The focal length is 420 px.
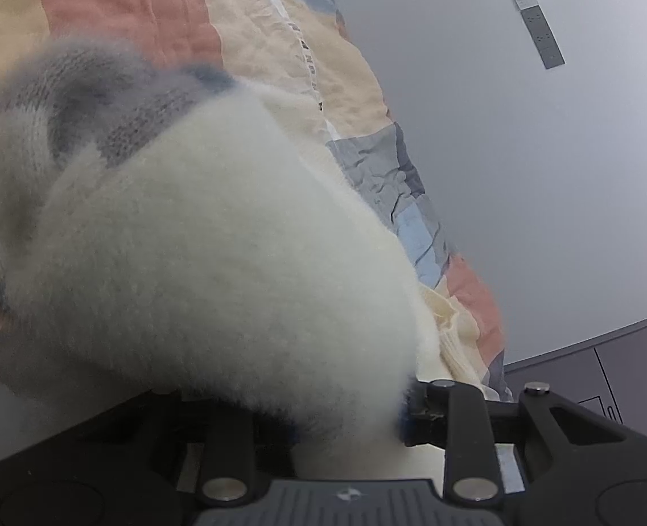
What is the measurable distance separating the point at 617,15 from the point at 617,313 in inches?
52.32

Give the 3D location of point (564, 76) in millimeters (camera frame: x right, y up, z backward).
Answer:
(920, 731, -1347)

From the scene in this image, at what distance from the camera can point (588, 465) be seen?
5.8cm

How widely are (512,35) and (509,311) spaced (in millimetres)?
1184

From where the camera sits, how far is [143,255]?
85mm

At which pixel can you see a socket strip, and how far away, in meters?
(540, 29), 1.303 meters

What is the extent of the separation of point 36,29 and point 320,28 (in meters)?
0.519

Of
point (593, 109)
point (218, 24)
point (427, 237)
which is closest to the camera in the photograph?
point (218, 24)

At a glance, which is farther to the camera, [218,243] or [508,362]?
[508,362]

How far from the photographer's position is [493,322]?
78.8 cm

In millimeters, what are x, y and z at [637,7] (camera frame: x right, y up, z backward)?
(1228, 1039, -1117)

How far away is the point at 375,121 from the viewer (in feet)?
2.210

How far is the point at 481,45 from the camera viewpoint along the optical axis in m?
1.402

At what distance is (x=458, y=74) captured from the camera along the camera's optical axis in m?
1.472

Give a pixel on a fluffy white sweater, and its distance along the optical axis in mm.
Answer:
[216,259], 87 mm

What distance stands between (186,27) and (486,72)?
1468 millimetres

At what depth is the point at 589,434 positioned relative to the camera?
0.240 ft

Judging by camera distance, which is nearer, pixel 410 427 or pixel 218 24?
pixel 410 427

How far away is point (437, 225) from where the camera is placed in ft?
2.661
